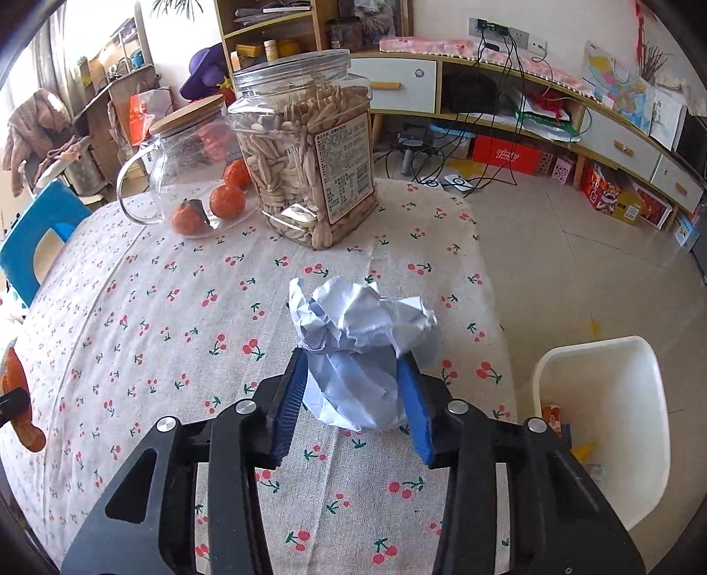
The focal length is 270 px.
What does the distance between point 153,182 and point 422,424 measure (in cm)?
31.4

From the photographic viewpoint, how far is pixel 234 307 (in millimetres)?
195

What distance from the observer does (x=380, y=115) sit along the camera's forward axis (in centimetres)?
84.7

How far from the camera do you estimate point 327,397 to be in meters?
0.117

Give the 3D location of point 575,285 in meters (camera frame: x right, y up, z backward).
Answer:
(0.585, 0.010, -0.544)

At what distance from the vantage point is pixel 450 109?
758mm

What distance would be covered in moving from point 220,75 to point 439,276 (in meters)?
1.259

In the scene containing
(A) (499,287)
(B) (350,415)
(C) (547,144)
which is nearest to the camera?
(B) (350,415)

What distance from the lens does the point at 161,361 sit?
0.170 meters

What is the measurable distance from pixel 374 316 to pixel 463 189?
828 mm

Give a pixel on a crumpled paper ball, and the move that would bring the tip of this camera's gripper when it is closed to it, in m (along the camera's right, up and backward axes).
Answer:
(358,350), offset (0.001, 0.012, 0.021)

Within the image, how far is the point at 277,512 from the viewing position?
0.357 ft

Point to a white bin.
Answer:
(619, 425)

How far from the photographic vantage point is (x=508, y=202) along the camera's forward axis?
75.1 centimetres

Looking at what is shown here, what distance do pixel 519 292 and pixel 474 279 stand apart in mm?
456

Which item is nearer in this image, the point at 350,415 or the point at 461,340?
the point at 350,415

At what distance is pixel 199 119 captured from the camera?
181mm

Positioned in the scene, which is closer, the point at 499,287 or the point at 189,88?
the point at 499,287

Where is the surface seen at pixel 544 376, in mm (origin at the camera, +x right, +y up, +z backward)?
(178, -81, -200)
